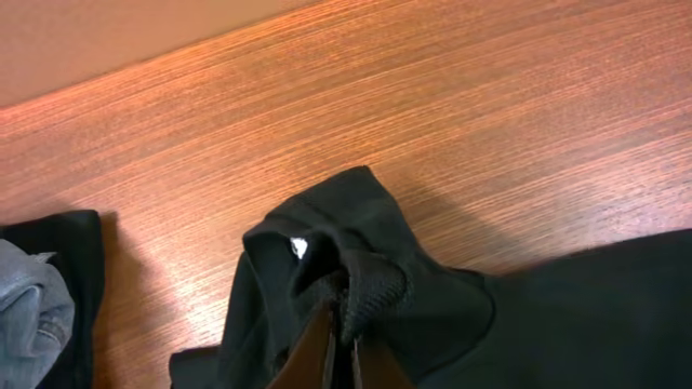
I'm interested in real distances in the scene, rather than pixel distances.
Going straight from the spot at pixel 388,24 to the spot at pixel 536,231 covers 8.7 in.
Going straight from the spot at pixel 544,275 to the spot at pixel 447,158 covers 4.3 in.
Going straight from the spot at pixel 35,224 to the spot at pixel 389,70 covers 12.1 in.
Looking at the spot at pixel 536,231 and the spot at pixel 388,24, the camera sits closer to the spot at pixel 536,231.
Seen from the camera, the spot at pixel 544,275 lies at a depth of 9.7 in.
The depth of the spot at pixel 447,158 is 11.1 in.
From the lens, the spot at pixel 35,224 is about 10.4 in away.
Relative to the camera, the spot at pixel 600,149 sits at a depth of 10.9 in.
